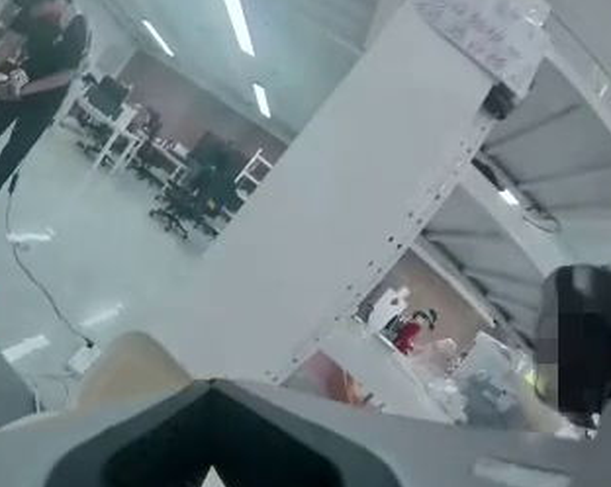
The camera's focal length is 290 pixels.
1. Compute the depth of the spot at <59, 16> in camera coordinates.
967 millimeters
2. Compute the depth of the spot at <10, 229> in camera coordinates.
1258 millimeters
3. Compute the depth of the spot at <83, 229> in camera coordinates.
2007 millimeters
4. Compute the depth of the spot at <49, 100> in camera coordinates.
1193 millimeters
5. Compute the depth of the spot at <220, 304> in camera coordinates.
504 millimeters
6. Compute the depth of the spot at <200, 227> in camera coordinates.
4280 millimeters
